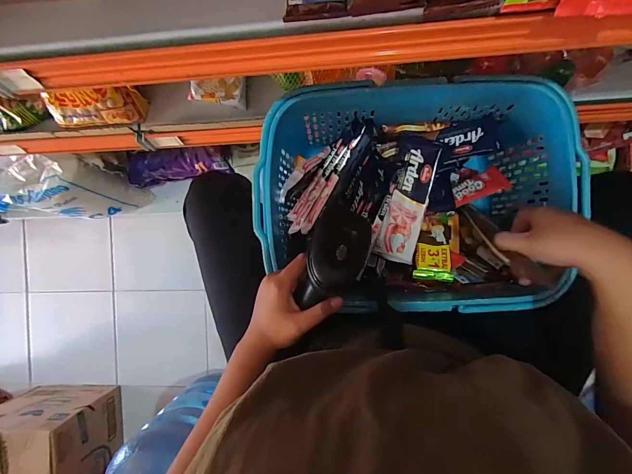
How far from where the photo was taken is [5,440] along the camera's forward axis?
885 mm

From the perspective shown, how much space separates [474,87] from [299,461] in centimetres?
45.3

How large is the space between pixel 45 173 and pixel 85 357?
92.5 cm

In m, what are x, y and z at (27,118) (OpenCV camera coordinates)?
(-0.478, -0.196, 0.582)

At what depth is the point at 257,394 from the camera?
262 millimetres

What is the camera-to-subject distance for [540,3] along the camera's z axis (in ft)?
0.86

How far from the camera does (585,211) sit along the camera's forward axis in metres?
0.42

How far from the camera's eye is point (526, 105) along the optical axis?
1.496ft

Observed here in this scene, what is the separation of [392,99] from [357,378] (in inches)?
13.67

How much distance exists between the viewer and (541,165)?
47.8 cm

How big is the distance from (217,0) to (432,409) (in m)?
0.51

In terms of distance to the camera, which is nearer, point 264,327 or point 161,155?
point 264,327

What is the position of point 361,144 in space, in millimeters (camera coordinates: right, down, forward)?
(61, -123, 469)

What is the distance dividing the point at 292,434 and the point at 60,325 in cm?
140.1

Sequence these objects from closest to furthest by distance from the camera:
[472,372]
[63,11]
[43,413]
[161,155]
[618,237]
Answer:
[472,372] < [618,237] < [63,11] < [161,155] < [43,413]

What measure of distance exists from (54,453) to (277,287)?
94.3 cm

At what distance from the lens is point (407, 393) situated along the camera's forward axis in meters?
0.25

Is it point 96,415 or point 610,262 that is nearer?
point 610,262

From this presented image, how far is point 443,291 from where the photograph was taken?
0.47m

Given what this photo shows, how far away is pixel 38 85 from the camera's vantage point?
350 mm

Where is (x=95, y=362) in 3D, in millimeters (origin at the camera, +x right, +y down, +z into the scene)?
(-858, 488, 1369)

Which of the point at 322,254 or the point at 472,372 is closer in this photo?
the point at 472,372

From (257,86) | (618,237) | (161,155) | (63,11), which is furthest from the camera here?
(161,155)
